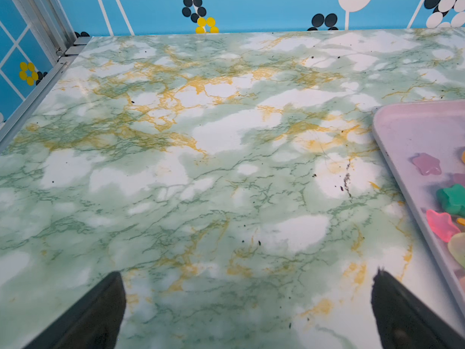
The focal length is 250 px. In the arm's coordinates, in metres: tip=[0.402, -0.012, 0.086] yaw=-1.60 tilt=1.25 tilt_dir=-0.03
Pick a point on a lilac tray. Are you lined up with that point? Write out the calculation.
Lilac tray: at (432, 127)
Spot straight below the gripper: (244, 330)
Error right in the picture ~ 0.186 m
Error up in the picture ~ 0.152 m
Picture right, in the arm's axes = (cos(yaw), sin(yaw)) = (cos(-1.60), sin(-1.60)) = (-0.029, -1.000)
Picture up, in the arm's axes = (-sin(yaw), cos(yaw)) = (1.000, -0.029)
Move = error right * picture right + error up * picture up = 0.186 * (-0.029, -1.000) + 0.152 * (1.000, -0.029) = (0.147, -0.190) m
New position = tip + move = (0.402, -0.012) + (0.147, -0.190) = (0.549, -0.202) m
Distance to move = sqrt(0.147**2 + (-0.190)**2) = 0.240 m
Lined up (within 0.02 m)? 0.240 >= 0.02, so no
